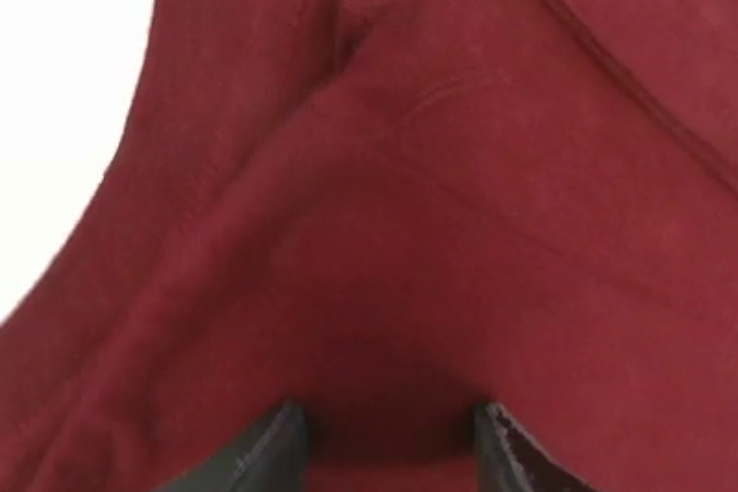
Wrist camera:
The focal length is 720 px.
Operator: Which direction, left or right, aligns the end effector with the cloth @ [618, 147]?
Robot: right
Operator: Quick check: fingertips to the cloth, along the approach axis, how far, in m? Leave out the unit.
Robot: 0.026
